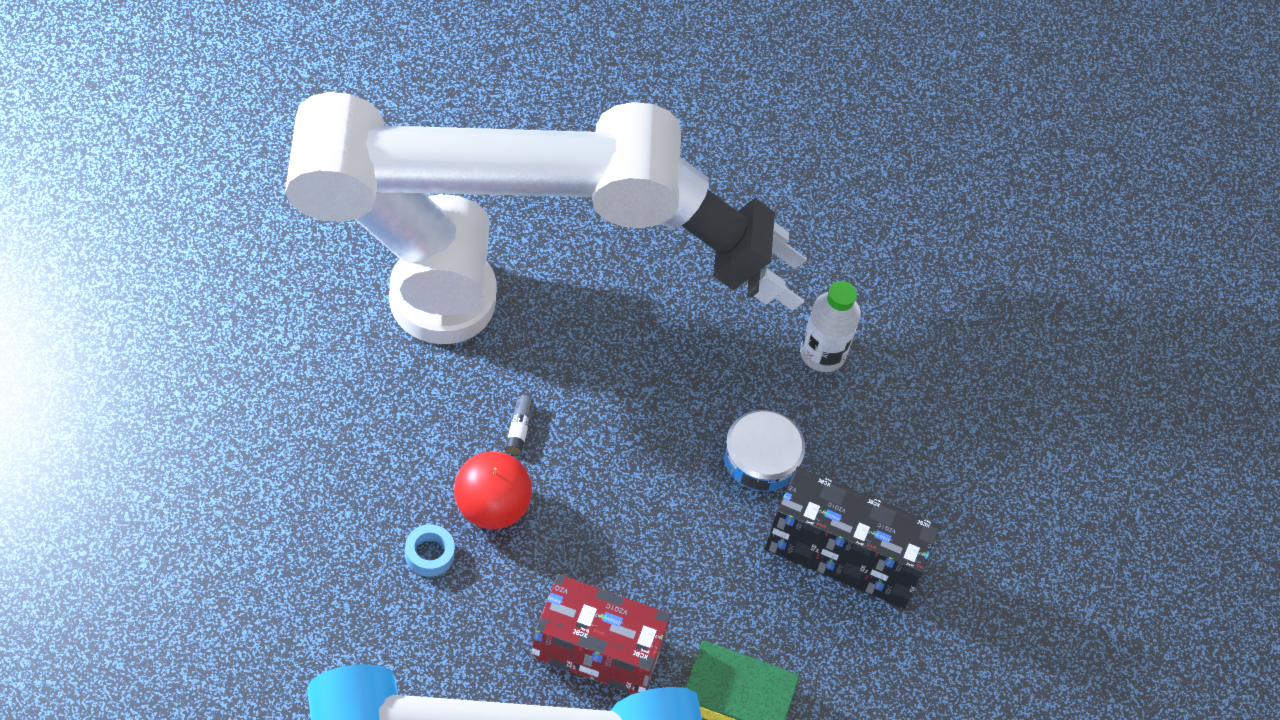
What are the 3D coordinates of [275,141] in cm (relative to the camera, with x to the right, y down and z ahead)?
(-41.8, -25.1, 260.4)

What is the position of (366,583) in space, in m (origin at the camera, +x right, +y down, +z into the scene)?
(-0.281, 0.230, 2.331)

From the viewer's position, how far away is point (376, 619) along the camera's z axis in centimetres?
231.1

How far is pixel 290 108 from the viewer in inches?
103.57

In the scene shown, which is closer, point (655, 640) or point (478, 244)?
point (655, 640)

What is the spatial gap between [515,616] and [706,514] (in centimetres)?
23.7

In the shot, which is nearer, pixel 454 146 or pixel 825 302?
pixel 454 146

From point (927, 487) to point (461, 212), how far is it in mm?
583

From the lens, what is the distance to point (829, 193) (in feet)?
8.685

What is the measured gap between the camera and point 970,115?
272.9cm

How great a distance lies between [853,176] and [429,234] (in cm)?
56.2

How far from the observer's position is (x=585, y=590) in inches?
89.64

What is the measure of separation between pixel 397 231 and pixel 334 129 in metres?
0.141

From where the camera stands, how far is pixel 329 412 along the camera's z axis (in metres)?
2.429

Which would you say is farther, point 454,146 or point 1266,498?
point 1266,498

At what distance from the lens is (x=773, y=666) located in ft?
7.531

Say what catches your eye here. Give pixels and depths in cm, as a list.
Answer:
- can [763, 450]: 241.9 cm
- box [851, 537]: 231.3 cm

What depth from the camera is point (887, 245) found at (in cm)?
261.7
